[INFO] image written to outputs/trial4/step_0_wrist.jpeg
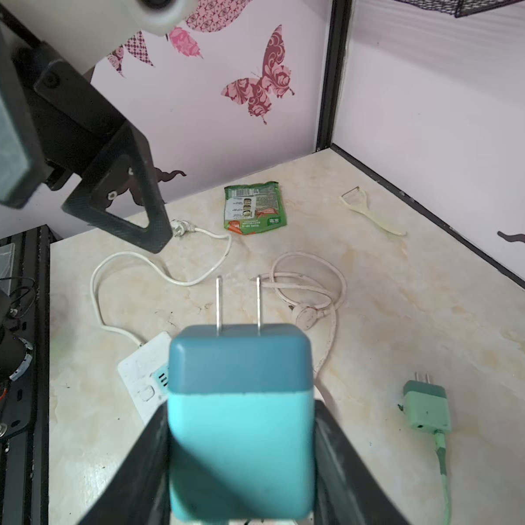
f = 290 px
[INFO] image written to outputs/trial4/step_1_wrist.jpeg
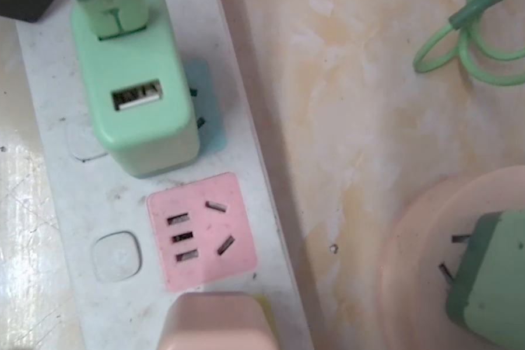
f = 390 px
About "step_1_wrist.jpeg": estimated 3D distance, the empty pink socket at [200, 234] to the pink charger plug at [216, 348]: 0.07 m.
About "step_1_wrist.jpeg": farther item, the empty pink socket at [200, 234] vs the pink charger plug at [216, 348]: The empty pink socket.
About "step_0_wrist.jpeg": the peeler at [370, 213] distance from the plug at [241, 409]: 0.59 m.
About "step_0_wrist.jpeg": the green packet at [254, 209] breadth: 0.13 m.
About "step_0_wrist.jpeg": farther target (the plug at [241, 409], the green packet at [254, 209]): The green packet.
